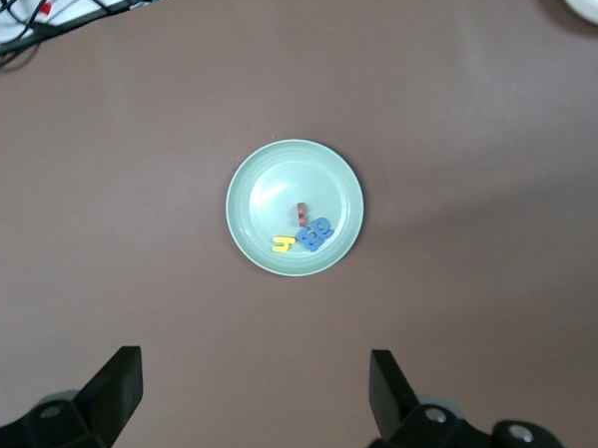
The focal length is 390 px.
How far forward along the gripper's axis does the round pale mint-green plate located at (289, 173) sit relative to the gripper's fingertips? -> Approximately 42.5 cm.
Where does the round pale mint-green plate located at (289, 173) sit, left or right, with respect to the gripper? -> Right!
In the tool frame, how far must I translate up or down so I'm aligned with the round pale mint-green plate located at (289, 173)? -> 9.9 cm up.
